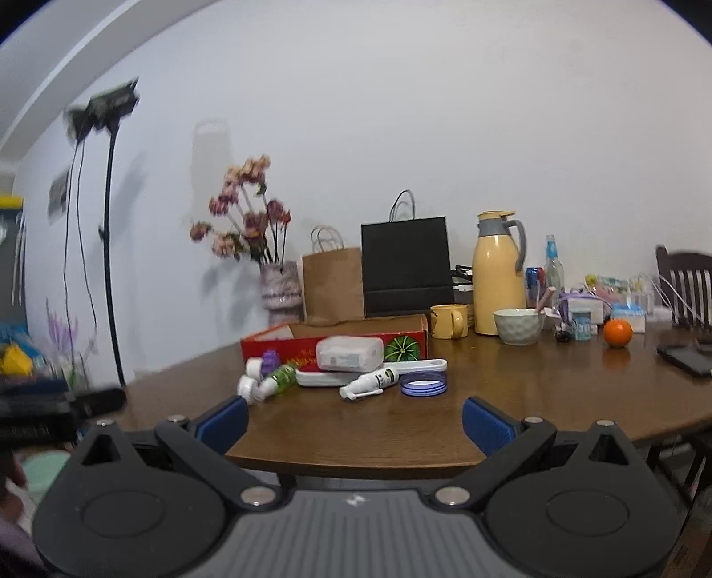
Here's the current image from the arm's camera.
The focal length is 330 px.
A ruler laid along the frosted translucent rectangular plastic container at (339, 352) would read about four inches.
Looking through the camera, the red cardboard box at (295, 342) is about twenty-two inches away.
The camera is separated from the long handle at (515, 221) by twenty-eight inches.
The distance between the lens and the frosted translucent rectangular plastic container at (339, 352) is eighteen inches.
